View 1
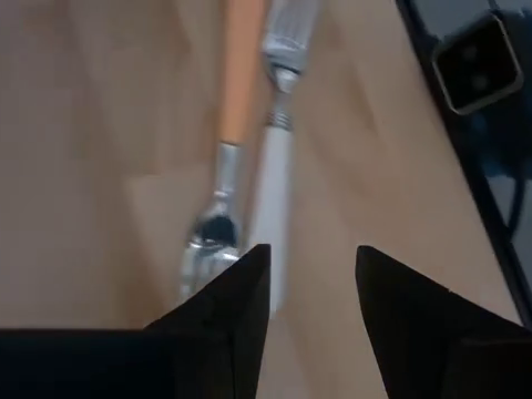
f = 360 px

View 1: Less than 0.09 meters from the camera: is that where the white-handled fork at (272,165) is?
No
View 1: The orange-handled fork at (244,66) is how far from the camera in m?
0.178
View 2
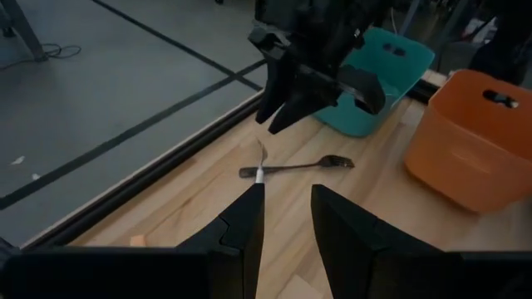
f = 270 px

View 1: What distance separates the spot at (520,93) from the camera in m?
0.201
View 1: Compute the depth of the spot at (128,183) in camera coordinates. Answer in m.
0.149
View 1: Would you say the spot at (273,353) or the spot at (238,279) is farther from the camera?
spot at (273,353)
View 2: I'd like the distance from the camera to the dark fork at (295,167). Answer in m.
0.470
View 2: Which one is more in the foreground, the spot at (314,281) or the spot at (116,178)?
spot at (314,281)
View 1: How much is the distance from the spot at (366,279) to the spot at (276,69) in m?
0.131
